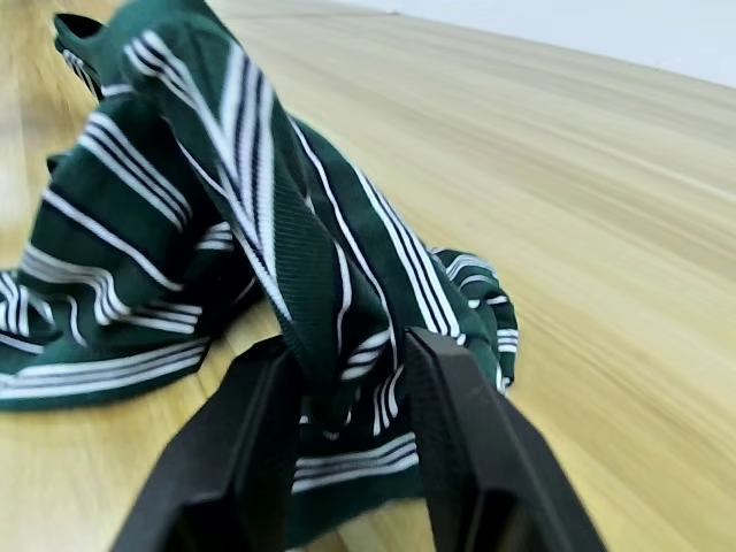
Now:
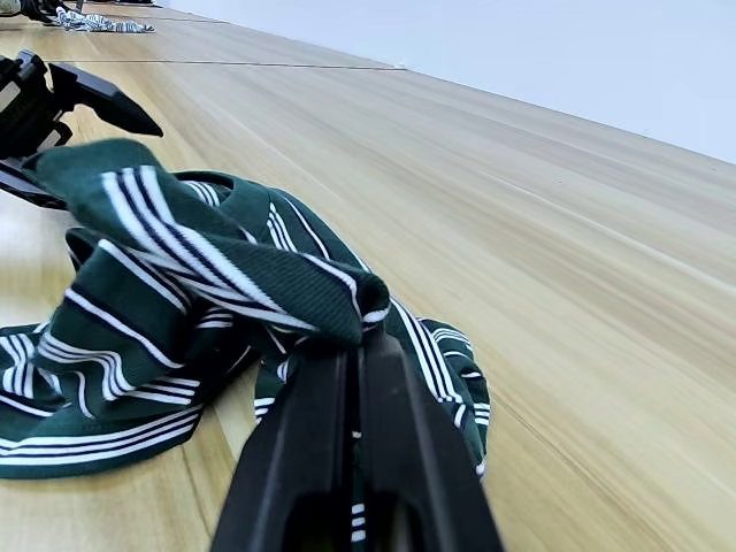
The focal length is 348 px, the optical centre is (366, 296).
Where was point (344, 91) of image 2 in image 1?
[338, 38]
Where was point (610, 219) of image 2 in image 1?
[632, 146]
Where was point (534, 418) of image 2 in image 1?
[567, 336]
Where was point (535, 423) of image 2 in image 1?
[568, 341]
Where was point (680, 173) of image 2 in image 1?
[700, 102]
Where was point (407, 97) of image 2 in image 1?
[406, 40]
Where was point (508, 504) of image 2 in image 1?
[547, 416]
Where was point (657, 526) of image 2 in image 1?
[707, 432]
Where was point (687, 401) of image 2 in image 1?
[727, 315]
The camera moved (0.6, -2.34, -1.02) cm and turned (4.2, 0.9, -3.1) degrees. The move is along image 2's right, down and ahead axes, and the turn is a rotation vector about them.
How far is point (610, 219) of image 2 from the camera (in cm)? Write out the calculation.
Match in image 1: (632, 146)
Lens distortion: small
Without the rotation = (632, 146) rotated by (-4.2, -0.9, 3.1) degrees = (623, 191)
Shift in y = 191 - 219 = -28 px
Pixels from centre = 191 - 296 = -105 px
Depth = (focal length · move down - pixels from centre · move ahead) / shift = (348 · (-2.34) - (-105) · (-1.02)) / (-28) = (-814.32 - 107.1) / (-28) = -921.42 / (-28) = 32.9 cm
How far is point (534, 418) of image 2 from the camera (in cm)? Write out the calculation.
Match in image 1: (567, 336)
Lens distortion: small
Without the rotation = (567, 336) rotated by (-4.2, -0.9, 3.1) degrees = (559, 372)
Shift in y = 372 - 418 = -46 px
Pixels from centre = 372 - 296 = 76 px
Depth = (focal length · move down - pixels from centre · move ahead) / shift = (348 · (-2.34) - 76 · (-1.02)) / (-46) = (-814.32 - (-77.52)) / (-46) = -736.8 / (-46) = 16.0 cm
